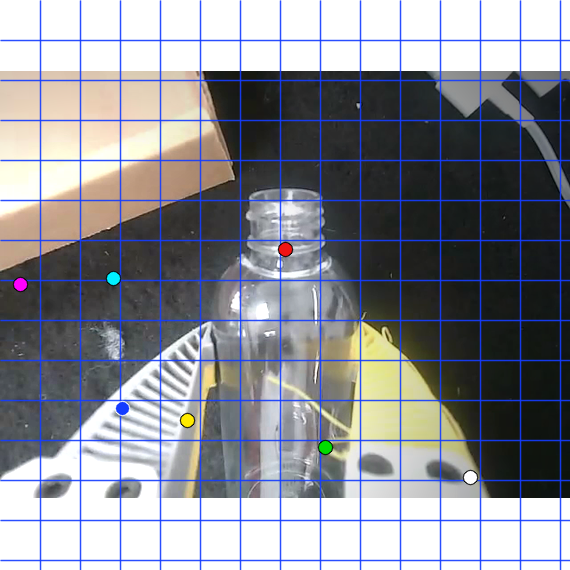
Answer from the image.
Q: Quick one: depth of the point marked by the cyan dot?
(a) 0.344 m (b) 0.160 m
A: b
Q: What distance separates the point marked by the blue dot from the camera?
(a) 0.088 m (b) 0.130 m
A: a
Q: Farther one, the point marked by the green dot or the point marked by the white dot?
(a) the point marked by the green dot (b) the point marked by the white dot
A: a
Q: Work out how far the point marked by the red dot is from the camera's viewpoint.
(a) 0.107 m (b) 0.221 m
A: a
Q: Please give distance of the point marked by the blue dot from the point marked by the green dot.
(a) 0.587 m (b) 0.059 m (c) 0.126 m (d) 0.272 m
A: b
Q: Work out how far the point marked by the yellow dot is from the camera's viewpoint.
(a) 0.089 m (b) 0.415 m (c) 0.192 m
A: a
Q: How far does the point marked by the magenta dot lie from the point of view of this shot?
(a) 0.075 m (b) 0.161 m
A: b
